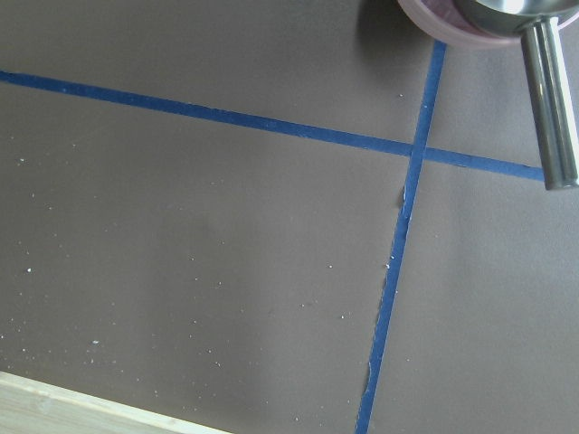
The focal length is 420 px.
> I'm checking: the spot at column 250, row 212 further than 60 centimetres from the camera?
No.
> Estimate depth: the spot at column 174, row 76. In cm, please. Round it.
About 33 centimetres.
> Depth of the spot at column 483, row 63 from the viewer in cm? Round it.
About 33 centimetres.
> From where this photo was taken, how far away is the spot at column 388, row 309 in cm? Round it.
About 34 centimetres.
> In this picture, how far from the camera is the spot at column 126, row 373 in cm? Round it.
About 35 centimetres.
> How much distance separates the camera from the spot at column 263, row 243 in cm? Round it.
About 34 centimetres.
